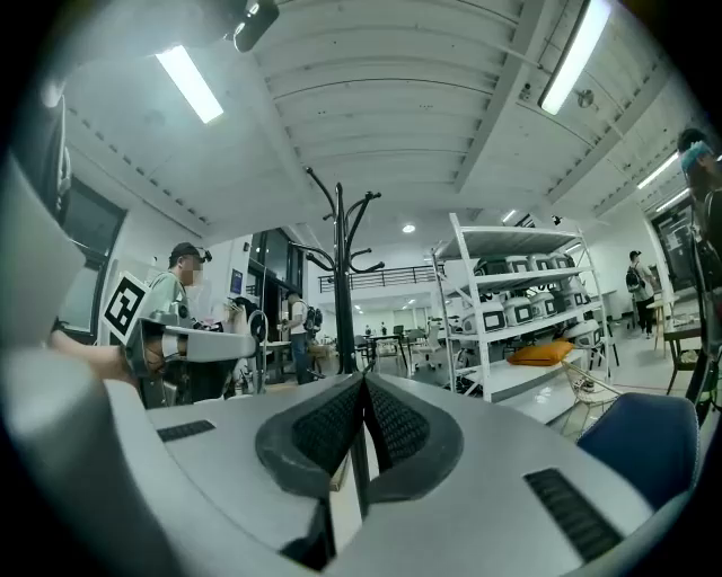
Q: From the camera's point of view, is pixel (367,144) more than 0.68 metres away?
[a] Yes
[b] No
A: [a]
Q: Tell me if pixel (337,131) is nearer to the camera than 2.9 metres.
[a] Yes
[b] No
A: [a]
Q: How far away does pixel (279,151) sit from the point where this was shot?
[a] 1.18 metres
[b] 2.43 metres
A: [a]
Q: What's farther from the viewpoint: pixel (413,161) or pixel (237,275)?
[a] pixel (237,275)
[b] pixel (413,161)
A: [a]
Q: How far is pixel (517,245) beyond pixel (474,384) as seen from the camera?
[a] 0.61 metres
[b] 0.18 metres
[c] 0.33 metres
[d] 1.12 metres
A: [c]
